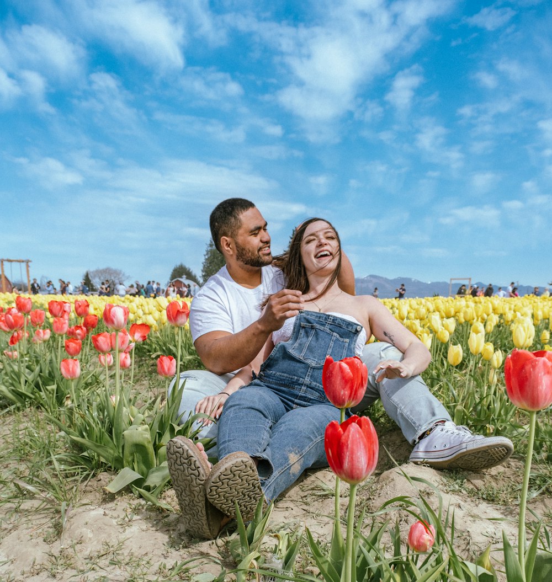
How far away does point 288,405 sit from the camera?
96.7 inches

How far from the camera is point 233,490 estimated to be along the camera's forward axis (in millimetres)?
1699

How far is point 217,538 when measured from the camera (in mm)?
1897

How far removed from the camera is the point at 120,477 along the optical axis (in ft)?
7.17

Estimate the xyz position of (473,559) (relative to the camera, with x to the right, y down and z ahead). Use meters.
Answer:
(0.72, 0.97, 1.71)

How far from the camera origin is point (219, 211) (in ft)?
12.1

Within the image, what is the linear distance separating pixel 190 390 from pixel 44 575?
1170 millimetres

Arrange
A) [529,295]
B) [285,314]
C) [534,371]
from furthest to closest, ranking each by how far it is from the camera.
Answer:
[529,295], [285,314], [534,371]

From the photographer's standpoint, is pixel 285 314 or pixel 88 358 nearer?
pixel 285 314

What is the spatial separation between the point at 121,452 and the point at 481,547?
5.33ft

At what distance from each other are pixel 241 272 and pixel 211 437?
1405 mm

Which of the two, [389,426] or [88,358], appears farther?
[88,358]

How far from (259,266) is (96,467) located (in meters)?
1.73

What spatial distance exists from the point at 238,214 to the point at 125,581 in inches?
98.1

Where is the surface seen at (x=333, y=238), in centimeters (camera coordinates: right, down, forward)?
(36, -34, 299)

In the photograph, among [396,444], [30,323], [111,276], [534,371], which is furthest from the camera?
[111,276]

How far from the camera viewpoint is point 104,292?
2272 cm

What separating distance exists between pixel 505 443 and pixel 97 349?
2.09 m

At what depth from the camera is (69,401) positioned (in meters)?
3.12

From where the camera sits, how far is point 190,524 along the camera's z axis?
6.10ft

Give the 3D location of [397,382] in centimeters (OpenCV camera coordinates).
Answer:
(65, 49, 251)

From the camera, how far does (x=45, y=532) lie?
80.8 inches

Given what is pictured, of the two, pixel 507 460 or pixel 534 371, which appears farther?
pixel 507 460
